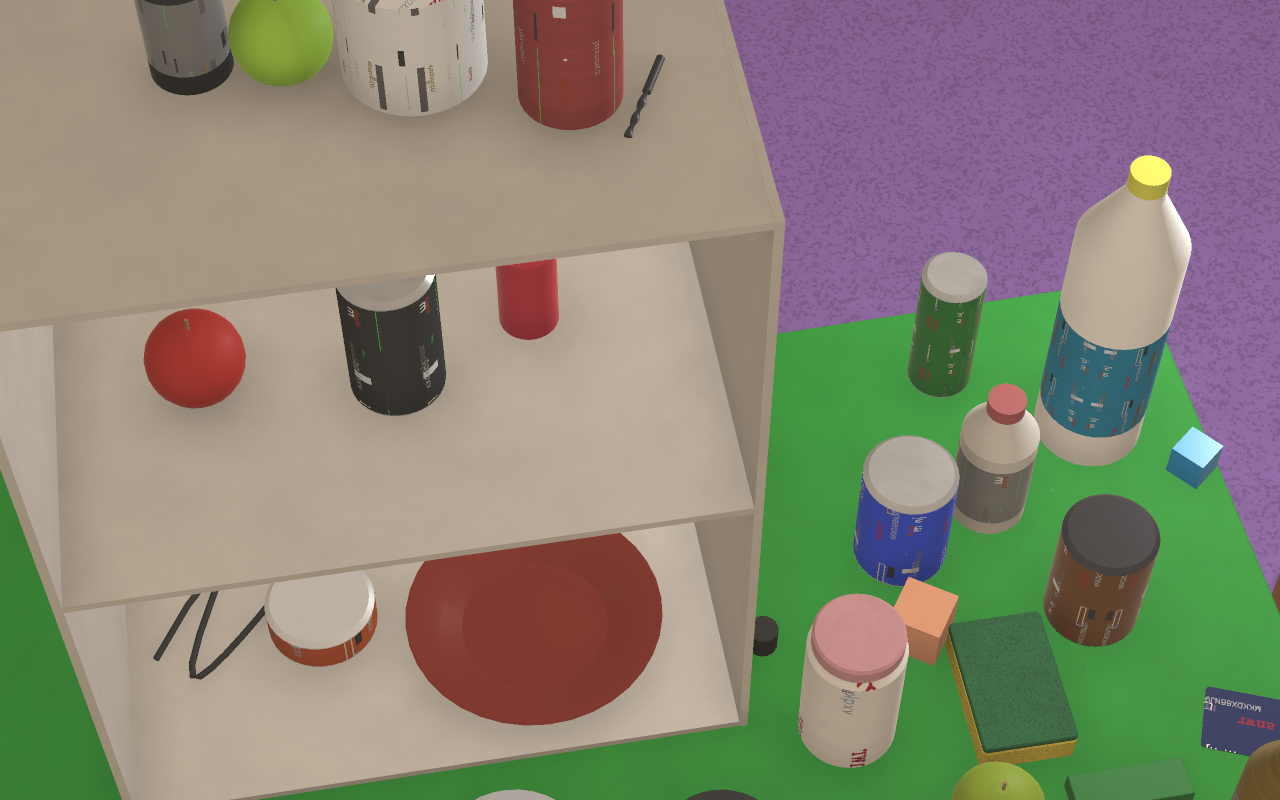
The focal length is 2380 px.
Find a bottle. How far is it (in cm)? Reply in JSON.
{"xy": [1113, 319], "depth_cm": 181.1}
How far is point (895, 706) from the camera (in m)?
1.745
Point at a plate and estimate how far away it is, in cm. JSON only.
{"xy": [535, 627], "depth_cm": 185.5}
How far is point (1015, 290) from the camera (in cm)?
307.2
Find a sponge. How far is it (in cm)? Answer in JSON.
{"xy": [1010, 689], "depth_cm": 179.9}
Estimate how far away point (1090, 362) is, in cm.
185.9
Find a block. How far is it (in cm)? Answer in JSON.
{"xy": [1194, 457], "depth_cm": 193.0}
